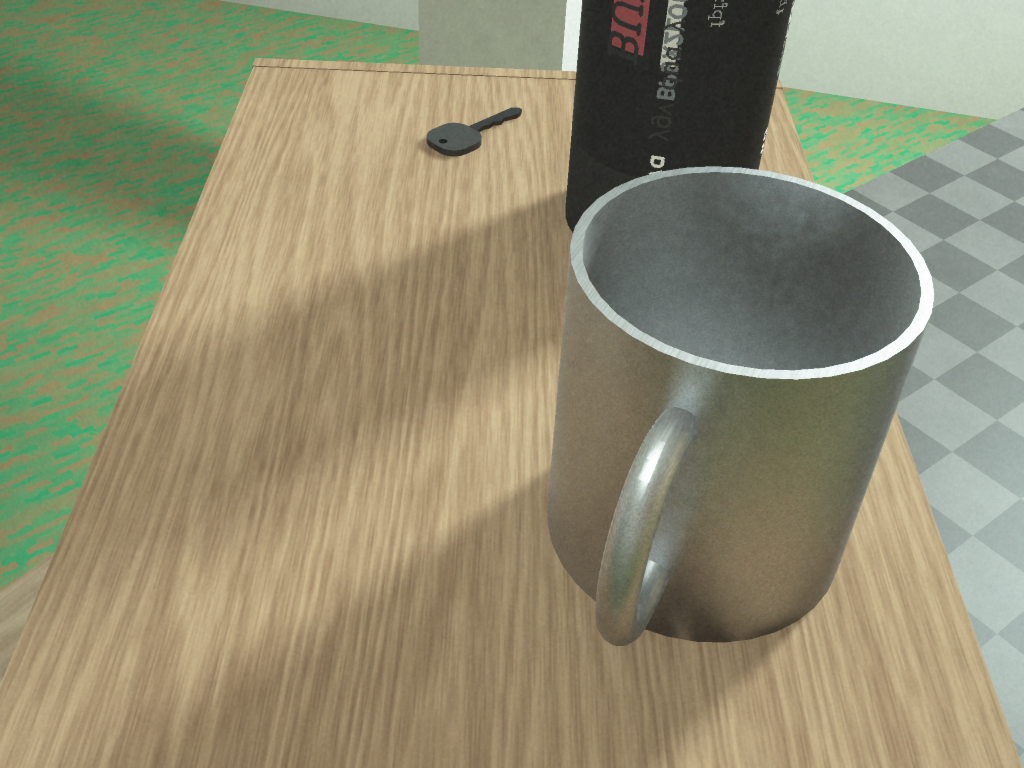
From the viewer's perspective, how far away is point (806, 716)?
295 mm

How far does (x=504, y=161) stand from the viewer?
0.500 metres

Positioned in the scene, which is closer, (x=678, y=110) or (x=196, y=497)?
(x=196, y=497)

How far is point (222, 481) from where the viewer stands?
350mm

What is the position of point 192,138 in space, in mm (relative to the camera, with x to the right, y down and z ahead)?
(-770, -592, 2695)

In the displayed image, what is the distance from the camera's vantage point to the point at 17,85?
2858 mm

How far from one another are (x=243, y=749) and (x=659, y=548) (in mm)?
117

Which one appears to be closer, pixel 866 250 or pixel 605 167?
pixel 866 250

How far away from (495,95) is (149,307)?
1.802m

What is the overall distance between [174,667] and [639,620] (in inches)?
4.92

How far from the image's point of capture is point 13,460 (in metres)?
1.884

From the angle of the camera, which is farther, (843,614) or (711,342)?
(711,342)

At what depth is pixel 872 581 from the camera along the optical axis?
33.0 cm

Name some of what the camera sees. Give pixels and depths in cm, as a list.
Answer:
- key (465, 135): 51.0 cm

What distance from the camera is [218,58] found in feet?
9.886

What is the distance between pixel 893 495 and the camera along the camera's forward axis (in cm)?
35.6

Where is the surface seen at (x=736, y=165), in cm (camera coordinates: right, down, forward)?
(8.4, -8.2, 41.9)

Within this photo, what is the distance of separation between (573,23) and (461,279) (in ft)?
4.713
